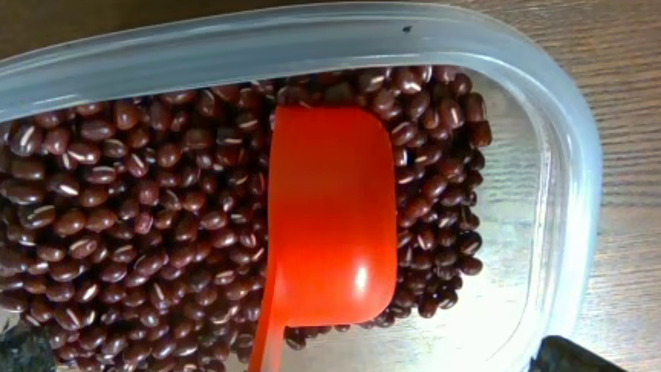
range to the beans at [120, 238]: 12.6cm.
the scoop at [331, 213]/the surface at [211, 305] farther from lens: The surface at [211, 305].
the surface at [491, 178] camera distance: 19.3cm.
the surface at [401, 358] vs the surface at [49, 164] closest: The surface at [49, 164].
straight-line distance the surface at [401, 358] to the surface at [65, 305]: 15.5cm.
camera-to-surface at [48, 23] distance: 15.3cm.
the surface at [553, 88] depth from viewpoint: 10.1cm.
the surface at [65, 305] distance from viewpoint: 12.8cm.
